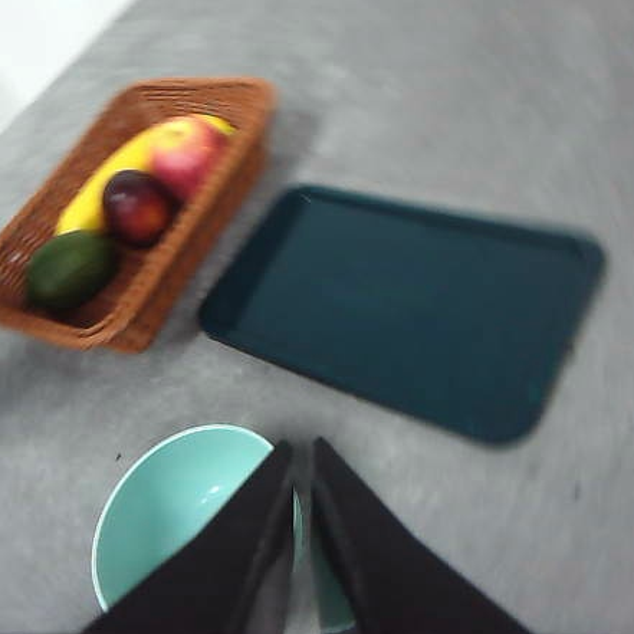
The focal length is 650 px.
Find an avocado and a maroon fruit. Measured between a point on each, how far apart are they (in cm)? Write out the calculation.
Avocado: at (69, 268), depth ≈ 52.7 cm
Maroon fruit: at (137, 204), depth ≈ 53.5 cm
Offset in the image plane ≈ 7.4 cm
Depth offset = 53.5 − 52.7 = 0.8 cm
Total distance = √(offset in the image plane² + depth offset²) = √(7.4² + 0.8²) = 7.4 cm
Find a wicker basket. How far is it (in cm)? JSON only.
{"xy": [151, 309], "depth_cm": 50.0}
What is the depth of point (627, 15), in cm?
55.9
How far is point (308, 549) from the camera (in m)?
0.377
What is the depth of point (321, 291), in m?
0.487
